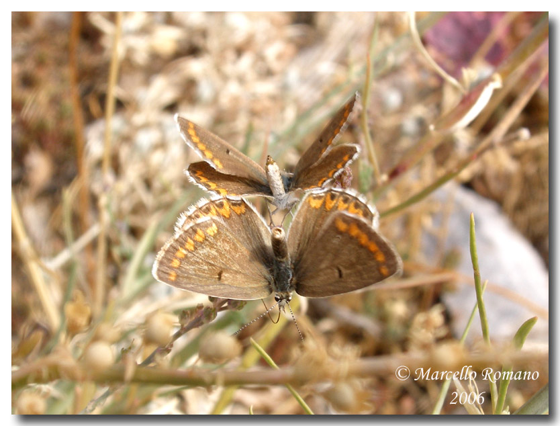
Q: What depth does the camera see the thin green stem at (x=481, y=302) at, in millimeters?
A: 71 mm.
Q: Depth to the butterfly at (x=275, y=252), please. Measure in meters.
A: 0.082 m.
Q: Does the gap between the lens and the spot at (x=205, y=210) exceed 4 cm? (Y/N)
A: Y.
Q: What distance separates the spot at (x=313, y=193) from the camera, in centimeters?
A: 8.0 cm.
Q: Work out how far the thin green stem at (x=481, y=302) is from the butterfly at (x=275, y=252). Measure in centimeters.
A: 2.2 cm.
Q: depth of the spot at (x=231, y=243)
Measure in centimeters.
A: 8.1 cm.
